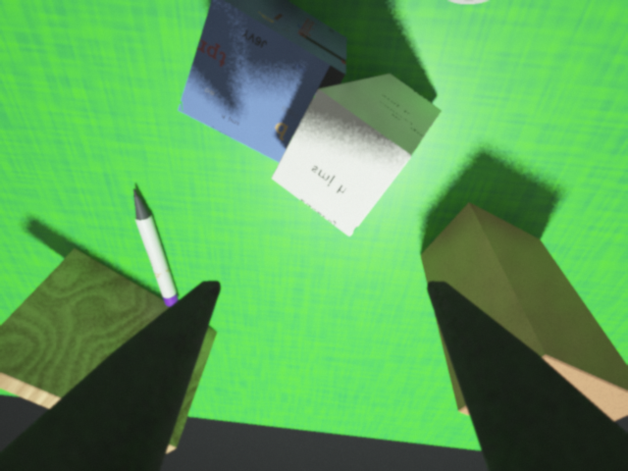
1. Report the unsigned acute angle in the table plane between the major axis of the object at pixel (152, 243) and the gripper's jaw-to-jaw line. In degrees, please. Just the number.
90
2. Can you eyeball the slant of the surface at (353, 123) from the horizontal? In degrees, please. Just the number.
20
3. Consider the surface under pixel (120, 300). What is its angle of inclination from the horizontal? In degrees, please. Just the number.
90
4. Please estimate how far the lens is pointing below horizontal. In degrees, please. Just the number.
53
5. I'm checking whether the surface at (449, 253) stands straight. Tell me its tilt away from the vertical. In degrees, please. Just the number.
0
